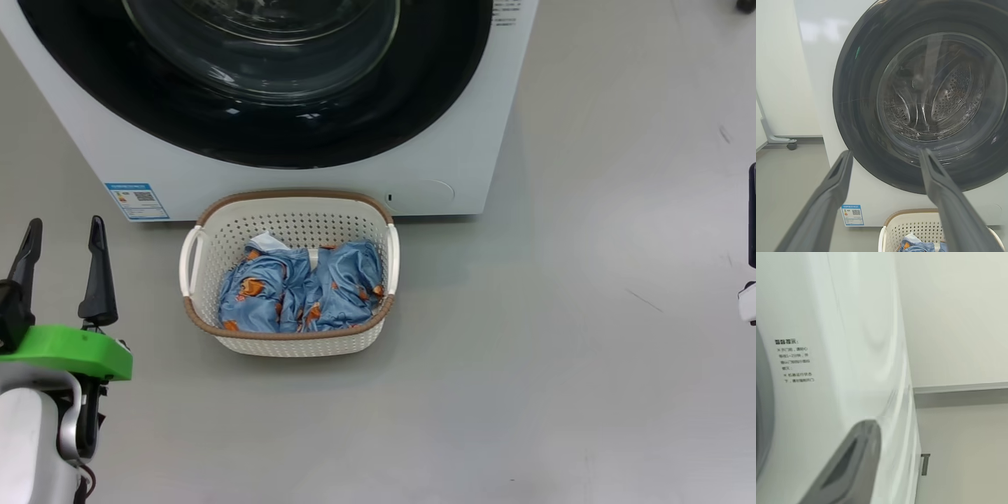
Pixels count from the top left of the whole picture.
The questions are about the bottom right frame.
Input: Find the depth of the spot at (756, 321).
Options: 284 mm | 201 mm | 400 mm | 565 mm
Output: 400 mm
Input: Find the depth of the spot at (926, 325).
Options: 1054 mm | 2203 mm
Output: 1054 mm
Input: Find the depth of the spot at (921, 347).
Options: 514 mm | 2269 mm | 1080 mm | 245 mm
Output: 1080 mm
Input: Find the depth of the spot at (976, 352).
Options: 2076 mm | 4035 mm | 1068 mm | 549 mm
Output: 1068 mm
Input: Find the depth of the spot at (856, 398).
Options: 1046 mm | 2298 mm | 217 mm | 476 mm
Output: 476 mm
Input: Find the depth of the spot at (983, 440).
Options: 559 mm | 1010 mm
Output: 1010 mm
Input: Compute the depth of the spot at (844, 271) in camera coordinates.
Options: 219 mm | 149 mm | 321 mm | 470 mm
Output: 470 mm
